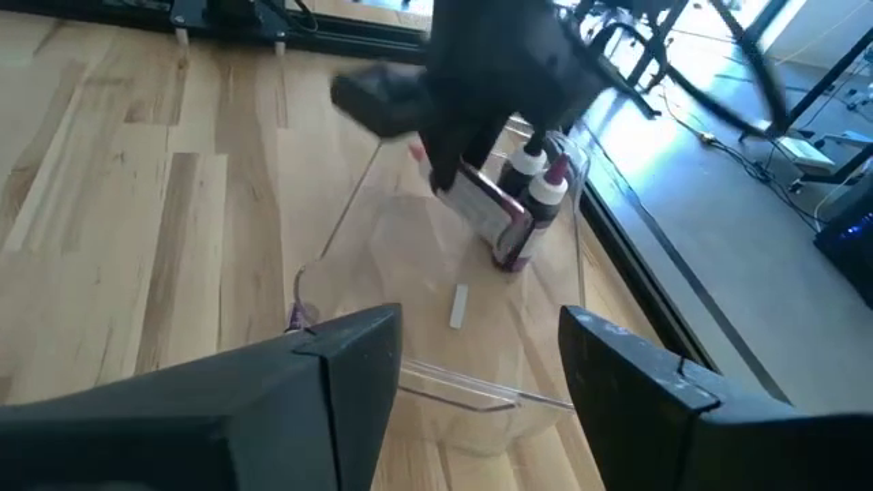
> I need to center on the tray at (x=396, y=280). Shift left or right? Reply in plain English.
Left, as far as I can tell.
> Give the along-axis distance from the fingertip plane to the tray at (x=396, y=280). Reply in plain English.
Close to 0.237 metres.
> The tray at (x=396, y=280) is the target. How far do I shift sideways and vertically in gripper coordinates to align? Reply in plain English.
Move 0.051 metres left and 0.098 metres down.
